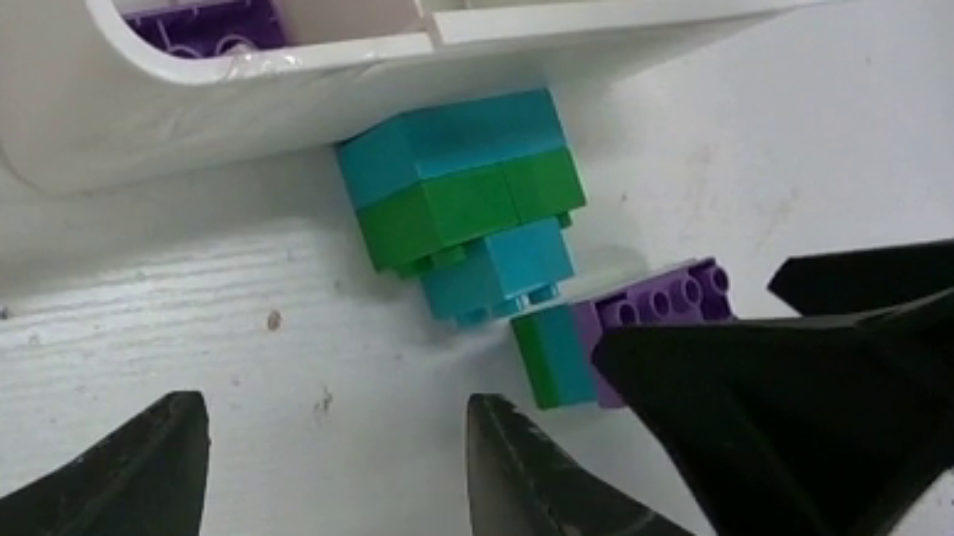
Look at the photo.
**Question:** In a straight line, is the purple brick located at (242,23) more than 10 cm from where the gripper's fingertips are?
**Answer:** Yes

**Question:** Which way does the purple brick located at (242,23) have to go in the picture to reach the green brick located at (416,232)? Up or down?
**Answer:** Down

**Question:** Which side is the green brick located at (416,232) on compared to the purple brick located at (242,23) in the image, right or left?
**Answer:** Right

